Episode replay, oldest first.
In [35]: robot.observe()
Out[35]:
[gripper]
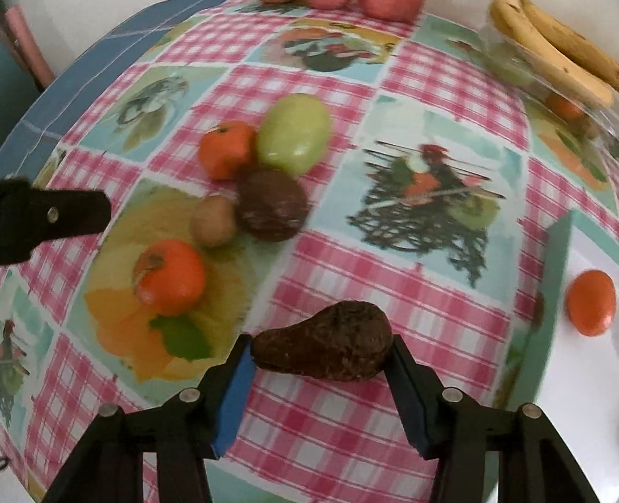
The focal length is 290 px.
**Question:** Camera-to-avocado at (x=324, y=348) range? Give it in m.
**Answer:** 0.093 m.

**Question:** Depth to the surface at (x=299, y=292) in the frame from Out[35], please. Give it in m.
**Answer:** Depth: 0.133 m.

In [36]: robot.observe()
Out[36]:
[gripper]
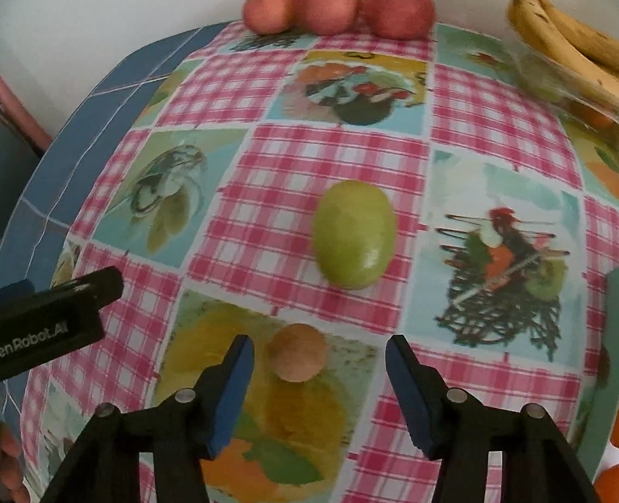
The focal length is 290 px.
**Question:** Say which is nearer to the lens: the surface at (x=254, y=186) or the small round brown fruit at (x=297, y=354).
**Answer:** The small round brown fruit at (x=297, y=354).

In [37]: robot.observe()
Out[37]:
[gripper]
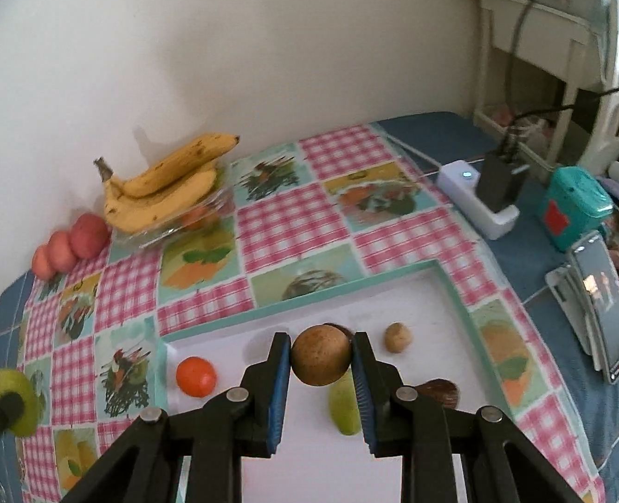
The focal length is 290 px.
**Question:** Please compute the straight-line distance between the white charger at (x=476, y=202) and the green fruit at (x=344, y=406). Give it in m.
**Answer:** It's about 0.263 m.

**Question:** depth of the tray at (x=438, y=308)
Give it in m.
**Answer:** 0.247 m or so.

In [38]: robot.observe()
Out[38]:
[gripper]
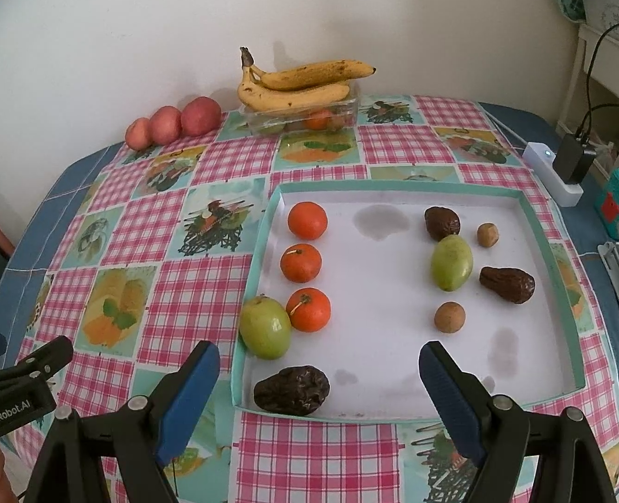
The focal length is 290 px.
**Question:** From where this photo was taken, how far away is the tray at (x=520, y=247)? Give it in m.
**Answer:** Looks like 0.248 m.

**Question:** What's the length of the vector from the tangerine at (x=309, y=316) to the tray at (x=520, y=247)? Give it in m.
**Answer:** 0.238 m

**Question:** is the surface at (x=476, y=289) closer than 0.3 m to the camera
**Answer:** Yes.

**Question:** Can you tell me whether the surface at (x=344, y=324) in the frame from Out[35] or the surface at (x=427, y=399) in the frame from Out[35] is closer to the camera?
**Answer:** Closer: the surface at (x=427, y=399) in the frame from Out[35]

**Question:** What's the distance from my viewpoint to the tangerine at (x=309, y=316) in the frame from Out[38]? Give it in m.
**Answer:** 0.211 m.

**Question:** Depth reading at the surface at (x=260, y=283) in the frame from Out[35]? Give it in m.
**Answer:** Roughly 0.136 m.

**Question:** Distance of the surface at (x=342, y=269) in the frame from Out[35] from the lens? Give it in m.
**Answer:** The surface at (x=342, y=269) in the frame from Out[35] sits about 0.136 m away.

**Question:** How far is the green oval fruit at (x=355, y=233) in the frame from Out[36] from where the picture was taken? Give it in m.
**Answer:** 0.115 m from the camera.

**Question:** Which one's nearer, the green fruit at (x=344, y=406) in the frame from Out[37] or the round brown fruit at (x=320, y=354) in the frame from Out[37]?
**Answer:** The round brown fruit is closer to the camera.

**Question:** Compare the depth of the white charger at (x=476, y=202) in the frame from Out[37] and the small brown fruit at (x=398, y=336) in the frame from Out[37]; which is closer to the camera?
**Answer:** It looks like the small brown fruit is nearer.

